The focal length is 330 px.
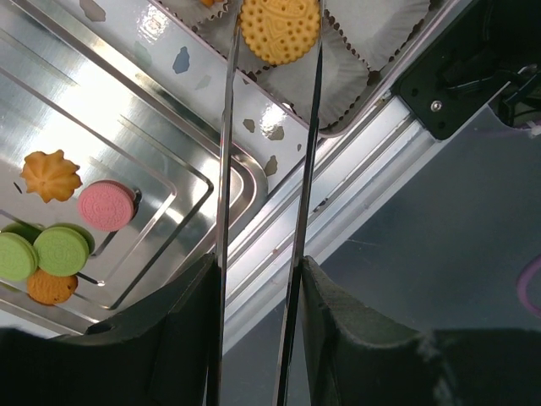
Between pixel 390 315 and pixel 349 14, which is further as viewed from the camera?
pixel 390 315

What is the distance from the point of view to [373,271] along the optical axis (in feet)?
1.130

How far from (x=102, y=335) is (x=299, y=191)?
0.810 feet

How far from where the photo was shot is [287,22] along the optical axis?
0.631 feet

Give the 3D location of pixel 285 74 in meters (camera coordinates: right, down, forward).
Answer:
(0.007, -0.097, 0.244)

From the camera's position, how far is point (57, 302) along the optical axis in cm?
30.9

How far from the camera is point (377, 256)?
338 millimetres

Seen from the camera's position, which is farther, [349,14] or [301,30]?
[349,14]

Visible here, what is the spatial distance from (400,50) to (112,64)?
208 millimetres

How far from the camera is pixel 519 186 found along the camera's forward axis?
12.81 inches

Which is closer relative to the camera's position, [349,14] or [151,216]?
[349,14]

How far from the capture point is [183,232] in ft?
0.997

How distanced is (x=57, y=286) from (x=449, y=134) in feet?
1.242

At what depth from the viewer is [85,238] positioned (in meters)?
0.294

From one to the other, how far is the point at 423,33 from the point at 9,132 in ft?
1.022

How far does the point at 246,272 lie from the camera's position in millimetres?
331

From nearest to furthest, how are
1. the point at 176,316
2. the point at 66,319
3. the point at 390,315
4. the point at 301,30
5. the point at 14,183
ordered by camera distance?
the point at 176,316 → the point at 301,30 → the point at 14,183 → the point at 66,319 → the point at 390,315

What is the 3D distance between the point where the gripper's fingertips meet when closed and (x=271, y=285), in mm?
199

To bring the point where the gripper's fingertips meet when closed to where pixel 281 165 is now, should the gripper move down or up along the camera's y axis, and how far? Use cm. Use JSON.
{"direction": "up", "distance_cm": 6.0}

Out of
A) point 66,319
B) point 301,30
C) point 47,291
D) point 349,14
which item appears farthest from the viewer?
point 66,319

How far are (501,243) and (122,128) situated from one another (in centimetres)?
39.0

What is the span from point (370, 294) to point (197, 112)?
25.6 cm

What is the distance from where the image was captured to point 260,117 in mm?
270

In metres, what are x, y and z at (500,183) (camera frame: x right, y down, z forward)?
(0.222, -0.021, 0.321)

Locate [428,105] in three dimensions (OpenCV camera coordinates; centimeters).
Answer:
(12.6, -8.3, 27.1)

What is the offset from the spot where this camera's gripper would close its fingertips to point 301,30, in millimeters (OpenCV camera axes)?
(23, -128, 46)

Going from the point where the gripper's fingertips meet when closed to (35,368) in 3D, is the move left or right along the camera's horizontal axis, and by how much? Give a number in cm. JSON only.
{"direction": "left", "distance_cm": 1.9}
